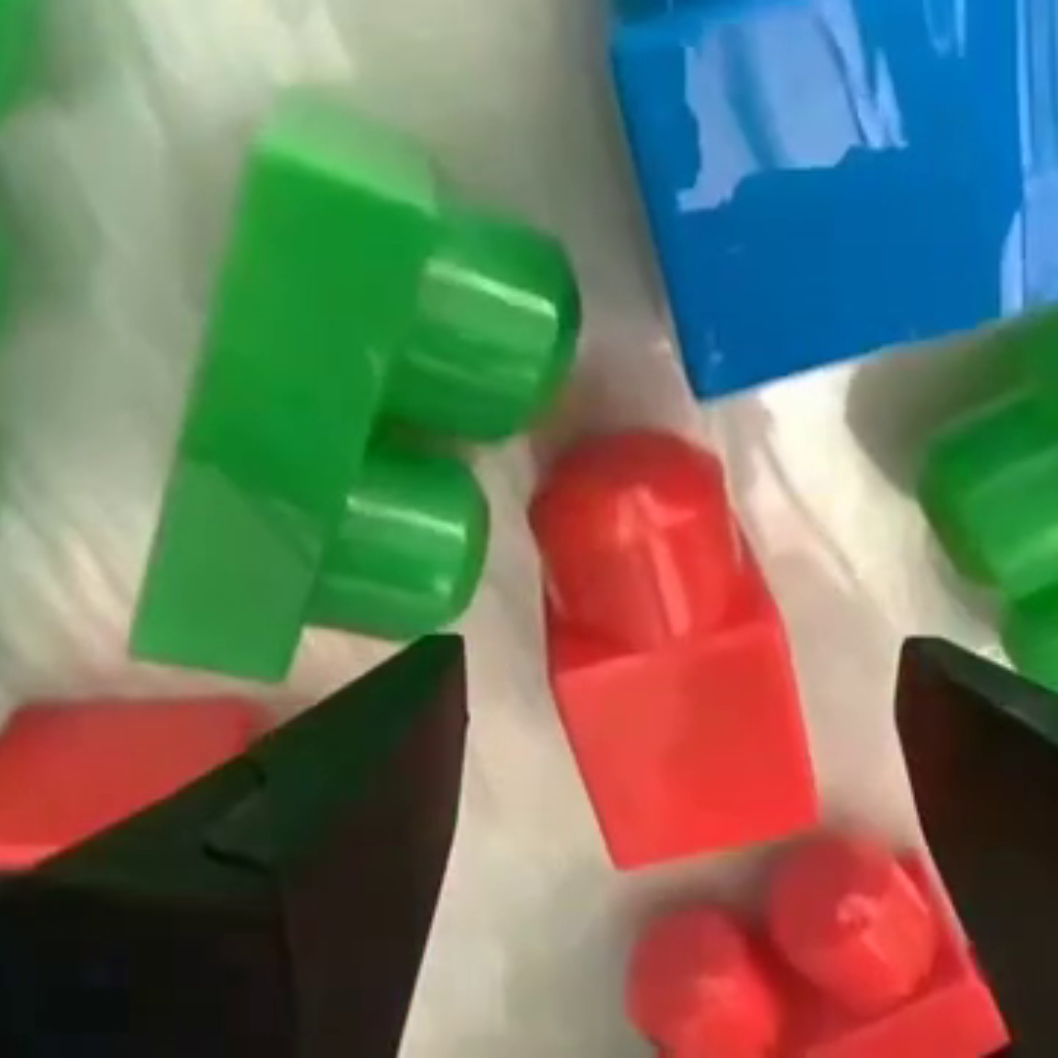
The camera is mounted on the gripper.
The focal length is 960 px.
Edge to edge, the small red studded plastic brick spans 31 millimeters.
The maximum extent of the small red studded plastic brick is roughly 62 millimeters.
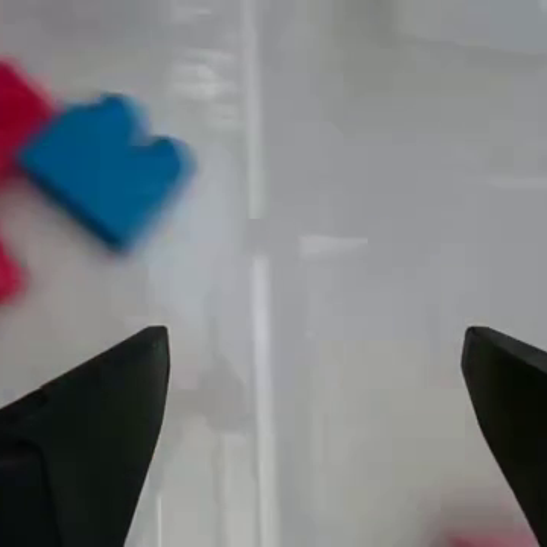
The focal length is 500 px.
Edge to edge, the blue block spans 64 millimeters.
